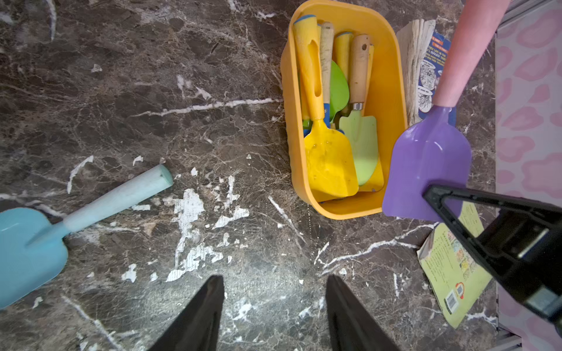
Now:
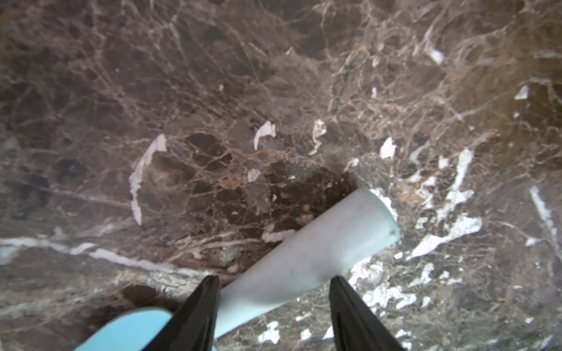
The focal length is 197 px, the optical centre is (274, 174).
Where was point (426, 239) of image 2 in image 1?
[221, 218]
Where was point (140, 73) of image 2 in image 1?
[90, 134]
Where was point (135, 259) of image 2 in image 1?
[60, 212]
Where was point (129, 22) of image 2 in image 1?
[91, 119]
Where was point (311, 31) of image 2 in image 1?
[159, 129]
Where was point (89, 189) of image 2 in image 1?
[51, 174]
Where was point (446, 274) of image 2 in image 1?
[237, 241]
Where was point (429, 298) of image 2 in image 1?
[231, 257]
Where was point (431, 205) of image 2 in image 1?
[220, 200]
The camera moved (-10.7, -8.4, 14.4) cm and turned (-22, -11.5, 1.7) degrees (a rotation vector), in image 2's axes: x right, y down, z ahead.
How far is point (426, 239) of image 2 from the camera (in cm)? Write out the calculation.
Same point in image 1: (221, 218)
Lens distortion: small
With the camera's turn undone = (221, 218) rotated by (22, 11.5, -1.7) degrees = (263, 142)
Disparity in x = 263 − 426 = -163 px
Pixels from centre = 263 − 274 = -11 px
Depth = (focal length × move right − pixels from centre × move ahead) / disparity = (197 × (-10.7) − (-11) × 14.4) / (-163) = (-2107.9 − (-158.4)) / (-163) = -1949.5 / (-163) = 12.0 cm
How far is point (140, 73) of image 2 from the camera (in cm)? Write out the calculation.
Same point in image 1: (90, 134)
Lens distortion: small, but non-square pixels can throw off triangulation
Depth ≈ 7.4 cm
